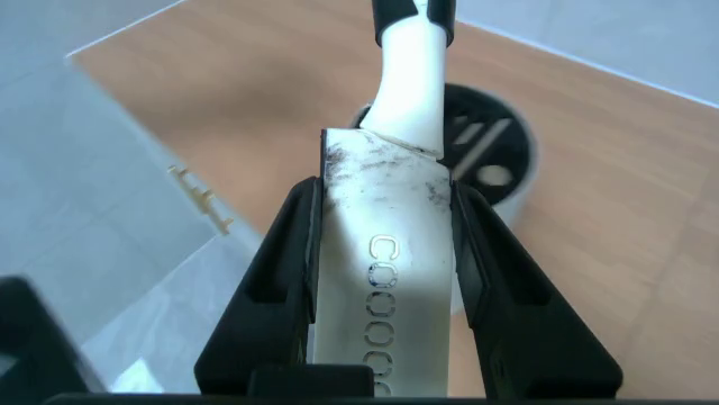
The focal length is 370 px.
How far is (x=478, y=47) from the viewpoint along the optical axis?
2.370ft

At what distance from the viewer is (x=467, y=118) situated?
0.319m

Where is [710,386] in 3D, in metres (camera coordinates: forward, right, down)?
(0.357, 0.348, 0.181)

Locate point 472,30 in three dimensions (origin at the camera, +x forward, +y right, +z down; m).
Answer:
(0.759, 0.241, -0.358)

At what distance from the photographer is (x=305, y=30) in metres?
0.878

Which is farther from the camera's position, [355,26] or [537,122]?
[355,26]

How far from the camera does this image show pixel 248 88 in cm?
73.8

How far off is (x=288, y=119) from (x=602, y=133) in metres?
0.526

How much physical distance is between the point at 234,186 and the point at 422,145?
0.490 metres

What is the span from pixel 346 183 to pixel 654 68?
0.693m

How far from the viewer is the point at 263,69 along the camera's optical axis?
0.780 m

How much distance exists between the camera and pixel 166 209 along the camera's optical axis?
3.902ft

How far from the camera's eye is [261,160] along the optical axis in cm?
60.0

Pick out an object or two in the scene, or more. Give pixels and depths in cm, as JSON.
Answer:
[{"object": "knife", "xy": [387, 259], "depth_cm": 11.9}, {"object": "holder", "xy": [493, 146], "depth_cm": 30.0}]

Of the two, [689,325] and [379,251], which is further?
[689,325]

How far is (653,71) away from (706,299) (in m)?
0.374

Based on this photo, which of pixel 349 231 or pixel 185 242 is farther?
pixel 185 242

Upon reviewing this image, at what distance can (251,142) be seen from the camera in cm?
63.1
